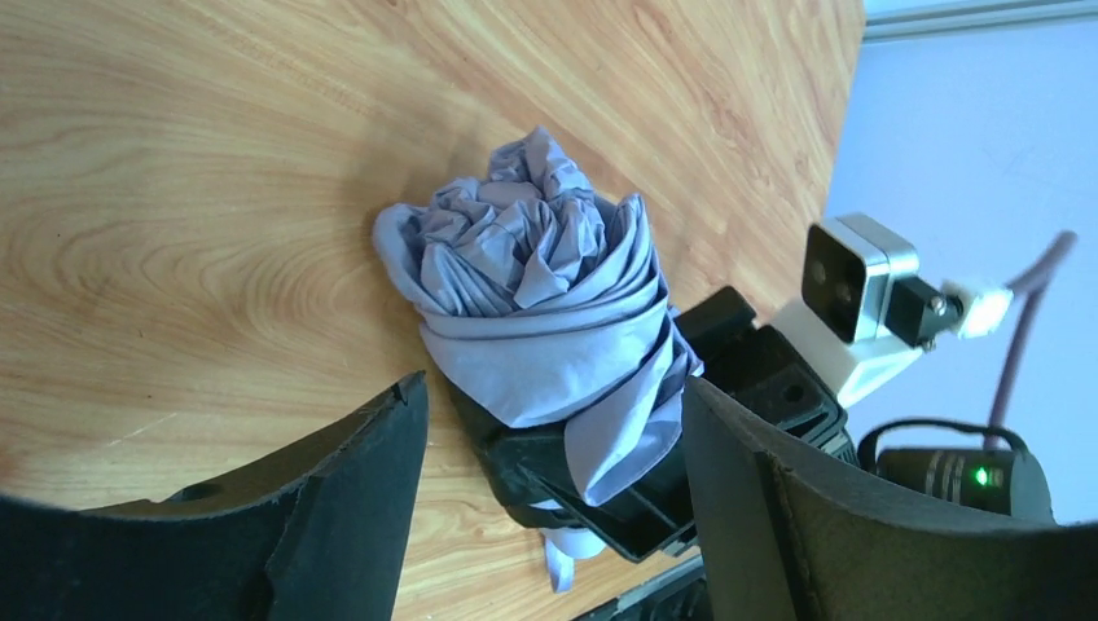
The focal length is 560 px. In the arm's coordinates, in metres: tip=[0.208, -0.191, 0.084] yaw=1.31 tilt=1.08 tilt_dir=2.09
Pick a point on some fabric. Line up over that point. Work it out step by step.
Fabric: pixel (519, 261)
Spot straight below the gripper: (367, 333)
Offset right in the picture: about 0.019 m
Offset up in the picture: about 0.028 m
Picture right, in the arm's axes = (cos(yaw), sin(yaw)) = (cos(1.31), sin(1.31)) = (0.258, 0.966)
Picture up, in the arm's axes = (-sin(yaw), cos(yaw)) = (-0.966, 0.258)
Move = offset right * picture right + offset up * picture up = 0.019 * (0.258, 0.966) + 0.028 * (-0.966, 0.258) = (-0.022, 0.026) m
Goal = tip + move = (0.208, -0.191) + (-0.022, 0.026) = (0.186, -0.165) m
Length of the move = sqrt((-0.022)^2 + 0.026^2) = 0.034 m
Lined up before moving (within 0.02 m)? 0.034 >= 0.02, so no
